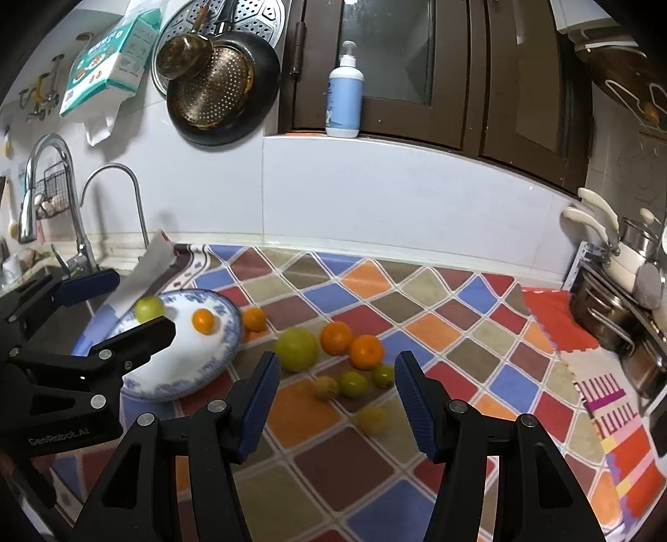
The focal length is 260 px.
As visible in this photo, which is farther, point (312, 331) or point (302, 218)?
point (302, 218)

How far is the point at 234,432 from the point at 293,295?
1.165 ft

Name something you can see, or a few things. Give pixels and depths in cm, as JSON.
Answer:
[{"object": "soap bottle", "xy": [345, 100], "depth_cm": 34.7}, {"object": "curved faucet", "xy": [139, 201], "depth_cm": 35.0}, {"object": "orange", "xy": [203, 321], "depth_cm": 30.6}, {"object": "large green apple", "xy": [297, 349], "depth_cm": 26.9}, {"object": "blue-and-white plate", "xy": [179, 367], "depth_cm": 25.8}]

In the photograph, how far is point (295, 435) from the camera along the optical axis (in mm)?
215

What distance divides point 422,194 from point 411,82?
9.55 inches

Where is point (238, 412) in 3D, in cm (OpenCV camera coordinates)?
(-3.2, 4.1, 7.2)

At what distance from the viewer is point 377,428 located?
0.712 feet

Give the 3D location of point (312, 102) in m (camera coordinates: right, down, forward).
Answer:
(-0.048, -0.353, 0.400)

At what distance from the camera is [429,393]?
83 mm

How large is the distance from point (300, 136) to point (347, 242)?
0.21 meters

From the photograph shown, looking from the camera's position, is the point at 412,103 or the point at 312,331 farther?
the point at 412,103

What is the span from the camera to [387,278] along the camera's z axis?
459 mm

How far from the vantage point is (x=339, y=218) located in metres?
0.45

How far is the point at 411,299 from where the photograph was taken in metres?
0.43

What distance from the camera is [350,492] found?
169mm

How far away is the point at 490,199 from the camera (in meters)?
0.41

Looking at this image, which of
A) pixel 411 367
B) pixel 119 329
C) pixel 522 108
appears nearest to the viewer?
pixel 411 367

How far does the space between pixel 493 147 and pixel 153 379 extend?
27.47 inches
